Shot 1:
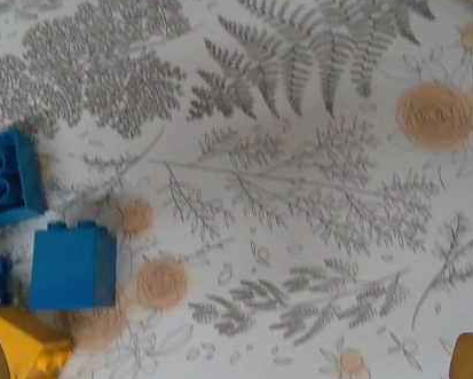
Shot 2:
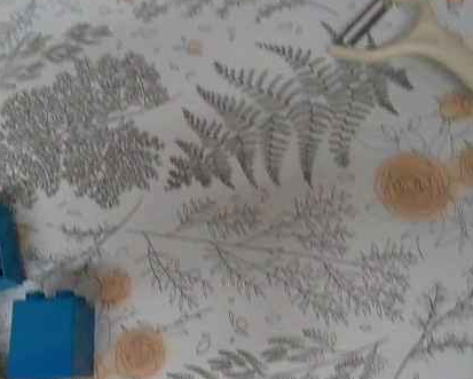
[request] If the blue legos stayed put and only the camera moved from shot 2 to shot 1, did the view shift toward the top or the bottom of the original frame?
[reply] the bottom
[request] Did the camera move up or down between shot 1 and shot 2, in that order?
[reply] up
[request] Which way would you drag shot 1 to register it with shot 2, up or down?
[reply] down
